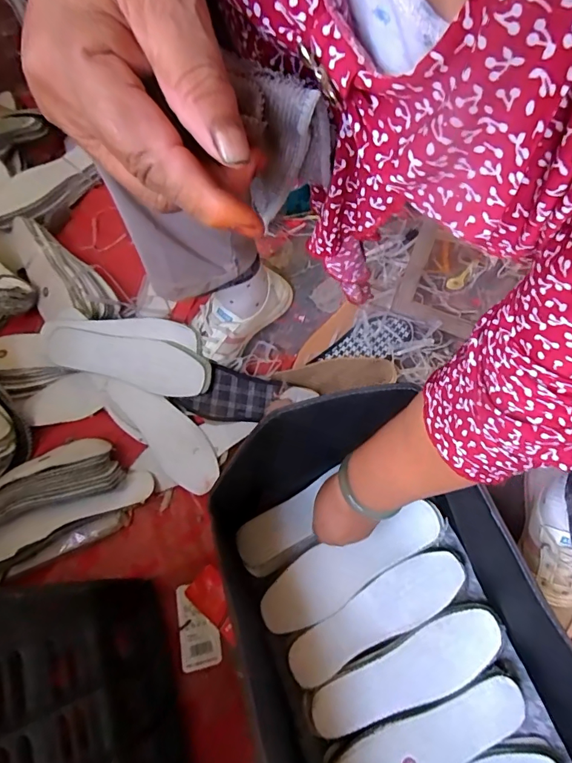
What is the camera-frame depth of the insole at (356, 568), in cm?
53.1
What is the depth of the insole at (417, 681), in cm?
48.1
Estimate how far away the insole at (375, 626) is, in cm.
50.8
